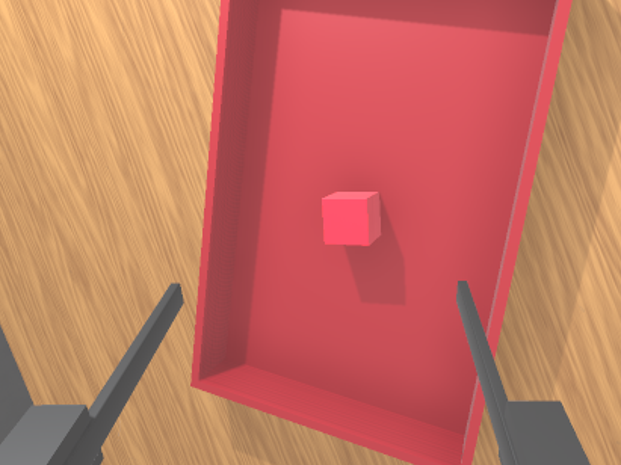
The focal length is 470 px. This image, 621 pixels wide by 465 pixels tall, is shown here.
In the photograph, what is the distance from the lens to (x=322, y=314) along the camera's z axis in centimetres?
33.6

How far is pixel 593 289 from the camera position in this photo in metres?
0.262

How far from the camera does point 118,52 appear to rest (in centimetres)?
35.8

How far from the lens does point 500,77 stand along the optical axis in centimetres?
25.3

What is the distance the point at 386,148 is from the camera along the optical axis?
0.952 ft

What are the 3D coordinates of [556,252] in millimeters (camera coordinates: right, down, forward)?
(147, 12, 266)

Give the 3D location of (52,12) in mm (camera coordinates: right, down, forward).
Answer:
(-196, -170, 374)

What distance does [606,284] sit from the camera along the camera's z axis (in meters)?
0.259

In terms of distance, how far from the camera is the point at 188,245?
1.223 ft

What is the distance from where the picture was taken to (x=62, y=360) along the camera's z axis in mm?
455
